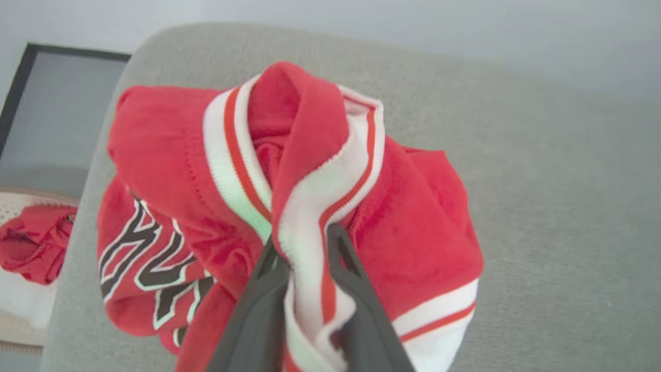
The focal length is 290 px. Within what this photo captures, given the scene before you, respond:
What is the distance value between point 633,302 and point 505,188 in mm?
142

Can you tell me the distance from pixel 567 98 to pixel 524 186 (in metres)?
0.115

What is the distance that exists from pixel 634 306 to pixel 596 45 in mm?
346

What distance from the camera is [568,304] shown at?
24.1cm

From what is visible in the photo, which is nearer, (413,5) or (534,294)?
(534,294)

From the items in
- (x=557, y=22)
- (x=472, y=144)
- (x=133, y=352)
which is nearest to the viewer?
(x=133, y=352)

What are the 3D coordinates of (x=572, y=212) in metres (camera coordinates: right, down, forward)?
(0.210, 0.023, 0.261)

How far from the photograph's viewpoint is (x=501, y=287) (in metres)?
0.238

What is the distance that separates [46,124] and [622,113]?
3.201 ft

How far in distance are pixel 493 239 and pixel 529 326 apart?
7.1 centimetres

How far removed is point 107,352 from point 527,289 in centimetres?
33.3

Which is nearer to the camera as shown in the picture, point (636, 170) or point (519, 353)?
point (519, 353)

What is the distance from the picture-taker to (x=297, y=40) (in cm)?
28.6

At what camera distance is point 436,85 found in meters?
0.283

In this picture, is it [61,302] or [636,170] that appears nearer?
[61,302]

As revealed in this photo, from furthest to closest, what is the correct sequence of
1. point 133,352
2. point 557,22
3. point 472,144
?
point 557,22, point 472,144, point 133,352

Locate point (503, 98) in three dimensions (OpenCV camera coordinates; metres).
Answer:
(0.165, -0.084, 0.287)

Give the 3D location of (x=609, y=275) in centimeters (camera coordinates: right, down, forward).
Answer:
(23.4, 7.5, 25.0)

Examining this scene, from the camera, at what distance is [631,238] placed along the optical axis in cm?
26.0

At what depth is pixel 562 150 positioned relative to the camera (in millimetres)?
277

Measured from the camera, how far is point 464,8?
38.7cm

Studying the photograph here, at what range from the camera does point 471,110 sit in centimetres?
27.9

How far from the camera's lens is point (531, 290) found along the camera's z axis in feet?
0.787
